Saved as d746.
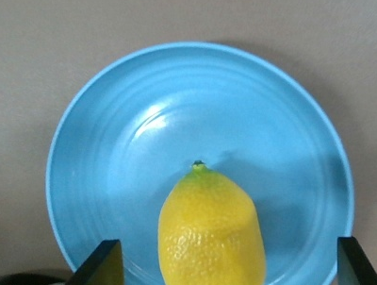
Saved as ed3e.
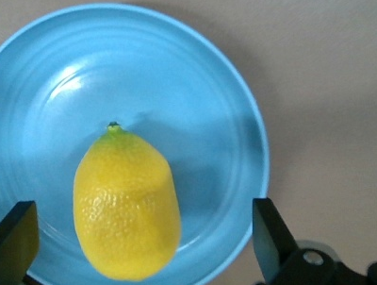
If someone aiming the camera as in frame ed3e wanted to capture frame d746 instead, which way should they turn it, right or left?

left

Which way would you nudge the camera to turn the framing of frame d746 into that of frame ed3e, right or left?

right

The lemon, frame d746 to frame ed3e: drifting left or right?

left

